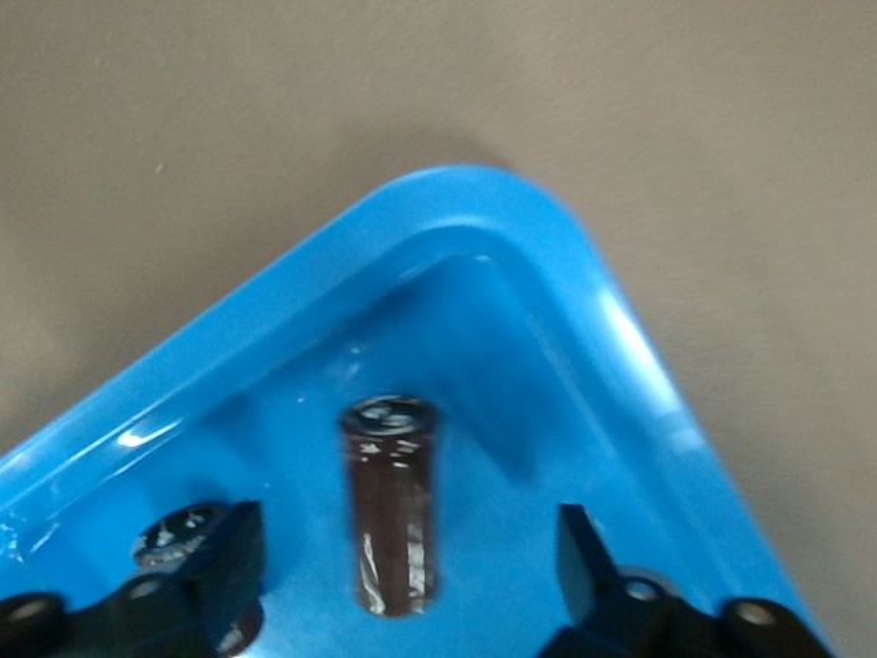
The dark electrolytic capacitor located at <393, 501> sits 2 centimeters from the gripper's fingertips.
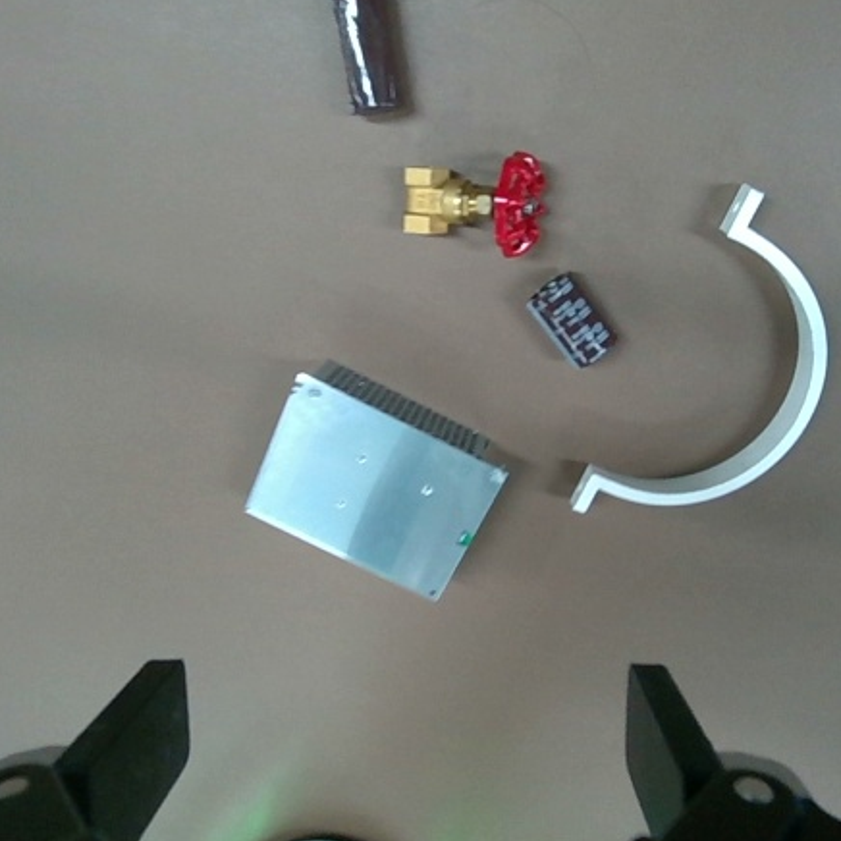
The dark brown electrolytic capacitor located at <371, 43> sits 33 centimeters from the gripper's fingertips.
